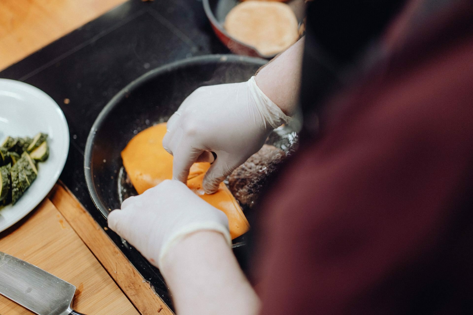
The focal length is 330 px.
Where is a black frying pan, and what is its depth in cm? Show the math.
Pixel: (147, 113)
Opposite edges: (85, 176), (231, 55)
Size in the image = sqrt((231 - 85)**2 + (176 - 55)**2) = 190 px
Actual size ~ 23.0 cm
Distance = focal length * actual size / size in the image = 330 * 23.0 / 190 = 39.9 cm
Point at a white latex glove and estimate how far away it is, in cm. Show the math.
Pixel: (220, 129)
Opposite edges: (173, 160), (268, 98)
Size in the image = sqrt((268 - 173)**2 + (160 - 98)**2) = 113 px
Actual size ~ 11.0 cm
Distance = focal length * actual size / size in the image = 330 * 11.0 / 113 = 32.1 cm
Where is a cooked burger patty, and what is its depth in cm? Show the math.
Pixel: (255, 174)
Opposite edges: (236, 198), (276, 147)
Size in the image = sqrt((276 - 236)**2 + (198 - 147)**2) = 65 px
Actual size ~ 7.6 cm
Distance = focal length * actual size / size in the image = 330 * 7.6 / 65 = 38.6 cm
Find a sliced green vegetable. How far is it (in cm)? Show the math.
Pixel: (15, 185)
Opposite edges: (14, 165), (16, 202)
Size in the image = sqrt((16 - 14)**2 + (202 - 165)**2) = 37 px
Actual size ~ 4.0 cm
Distance = focal length * actual size / size in the image = 330 * 4.0 / 37 = 35.7 cm
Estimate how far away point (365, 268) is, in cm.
15.3
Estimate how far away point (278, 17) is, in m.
0.551
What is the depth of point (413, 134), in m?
0.150
